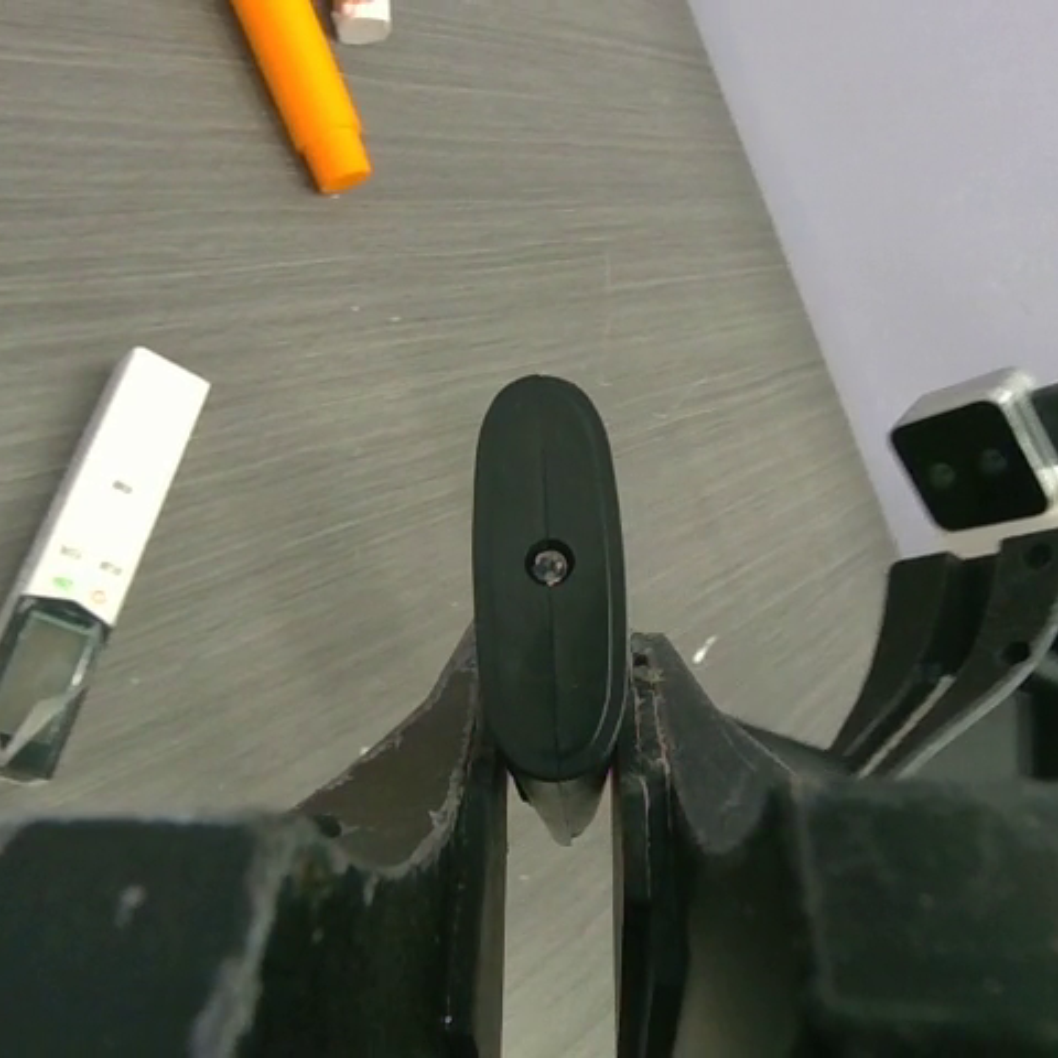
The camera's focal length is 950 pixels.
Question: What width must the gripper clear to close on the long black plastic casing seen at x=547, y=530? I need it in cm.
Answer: ~1.4 centimetres

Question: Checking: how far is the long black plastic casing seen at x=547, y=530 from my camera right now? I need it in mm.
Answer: ~93 millimetres

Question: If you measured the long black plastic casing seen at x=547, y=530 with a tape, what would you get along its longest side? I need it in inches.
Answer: ~1.6 inches

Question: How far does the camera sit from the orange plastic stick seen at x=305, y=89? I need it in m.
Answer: ~0.427 metres

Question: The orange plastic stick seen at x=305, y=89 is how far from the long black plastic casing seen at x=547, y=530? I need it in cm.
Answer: ~40.9 centimetres

